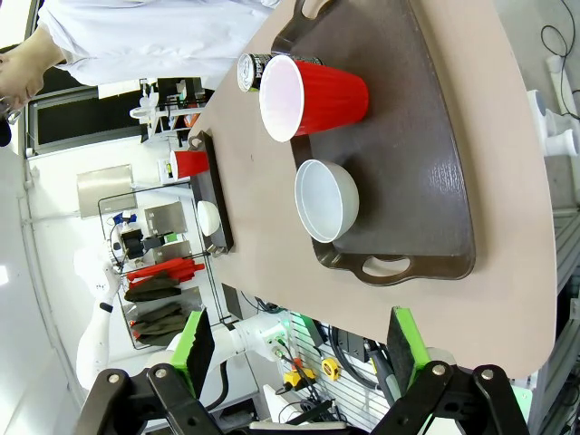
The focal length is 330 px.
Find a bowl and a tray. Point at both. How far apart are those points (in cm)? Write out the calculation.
Bowl: at (324, 189), depth ≈ 47.4 cm
Tray: at (400, 154), depth ≈ 36.3 cm
Offset in the image plane ≈ 8.4 cm
Depth offset = 47.4 − 36.3 = 11.1 cm
Distance = √(offset in the image plane² + depth offset²) = √(8.4² + 11.1²) = 13.9 cm
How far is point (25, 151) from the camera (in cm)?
366.1
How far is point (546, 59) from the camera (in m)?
0.85
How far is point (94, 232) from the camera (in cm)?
408.6
